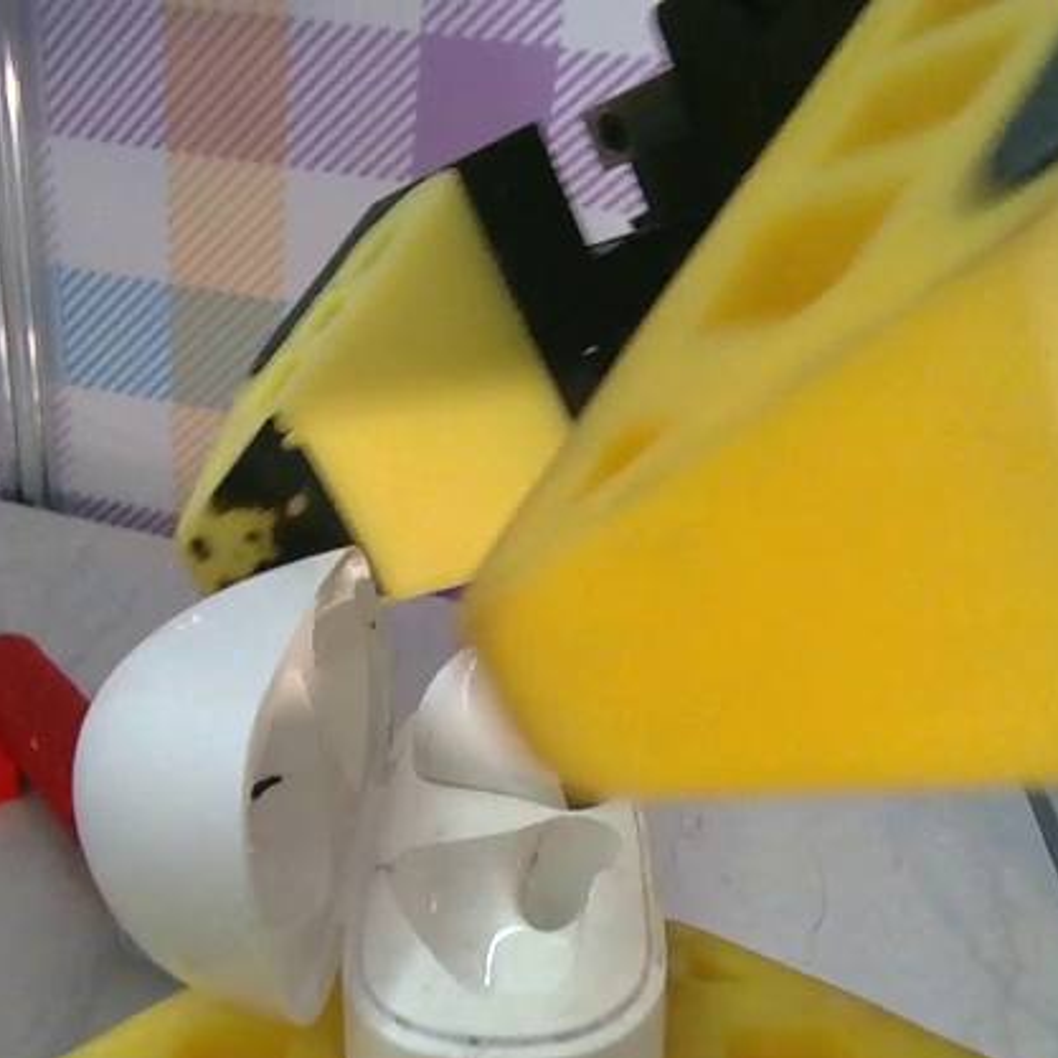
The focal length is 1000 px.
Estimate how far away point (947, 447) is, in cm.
4.4
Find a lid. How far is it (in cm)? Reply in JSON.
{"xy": [227, 787], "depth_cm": 5.3}
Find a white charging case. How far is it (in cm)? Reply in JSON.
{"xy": [506, 1003], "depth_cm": 5.4}
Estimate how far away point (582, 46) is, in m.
0.595
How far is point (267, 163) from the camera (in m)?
0.666
